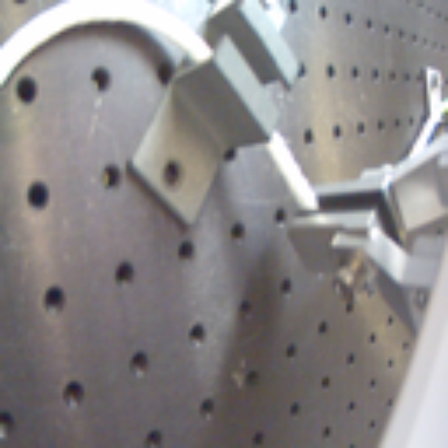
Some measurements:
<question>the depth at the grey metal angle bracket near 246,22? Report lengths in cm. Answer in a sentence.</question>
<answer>The picture puts the grey metal angle bracket near 246,22 at a depth of 11.9 cm.</answer>
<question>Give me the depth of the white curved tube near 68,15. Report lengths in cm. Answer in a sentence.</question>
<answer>The estimated depth of the white curved tube near 68,15 from the camera is 10.1 cm.</answer>
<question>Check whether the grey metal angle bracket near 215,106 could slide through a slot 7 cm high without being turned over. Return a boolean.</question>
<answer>True</answer>
